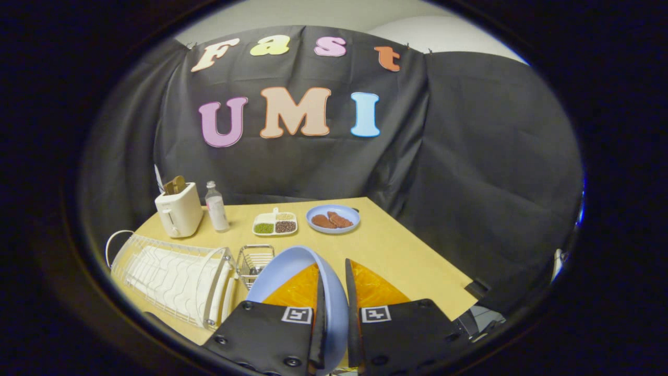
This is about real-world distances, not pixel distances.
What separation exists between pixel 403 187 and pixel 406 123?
466mm

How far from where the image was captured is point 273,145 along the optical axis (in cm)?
78.9

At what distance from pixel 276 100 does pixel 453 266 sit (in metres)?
1.09

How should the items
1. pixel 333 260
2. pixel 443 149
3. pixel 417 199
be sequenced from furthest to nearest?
pixel 417 199
pixel 443 149
pixel 333 260

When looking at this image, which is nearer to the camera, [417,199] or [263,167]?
[263,167]

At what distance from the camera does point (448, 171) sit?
81.3 centimetres

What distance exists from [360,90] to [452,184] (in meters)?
0.79

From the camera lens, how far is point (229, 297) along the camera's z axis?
25.0 centimetres

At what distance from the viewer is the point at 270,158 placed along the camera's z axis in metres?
0.81

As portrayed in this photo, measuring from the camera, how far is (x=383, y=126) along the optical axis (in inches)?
34.36

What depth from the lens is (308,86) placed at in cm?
71.6

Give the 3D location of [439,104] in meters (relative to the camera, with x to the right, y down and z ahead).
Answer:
(0.642, -0.648, 0.785)

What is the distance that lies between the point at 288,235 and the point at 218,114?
31.62 inches

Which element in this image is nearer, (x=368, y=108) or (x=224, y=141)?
(x=224, y=141)

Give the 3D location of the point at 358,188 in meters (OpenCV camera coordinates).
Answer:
(0.118, -0.040, 0.921)

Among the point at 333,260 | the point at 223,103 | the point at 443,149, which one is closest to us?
the point at 333,260

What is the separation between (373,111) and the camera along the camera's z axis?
0.83 meters

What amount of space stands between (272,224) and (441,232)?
0.91 m

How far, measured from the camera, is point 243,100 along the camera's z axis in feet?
2.16

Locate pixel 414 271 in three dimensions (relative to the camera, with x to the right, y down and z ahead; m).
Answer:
(0.213, 0.243, 0.390)

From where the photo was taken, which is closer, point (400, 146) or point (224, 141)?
point (224, 141)

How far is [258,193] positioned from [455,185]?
1.08 m

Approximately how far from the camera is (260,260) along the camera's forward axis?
0.40 meters
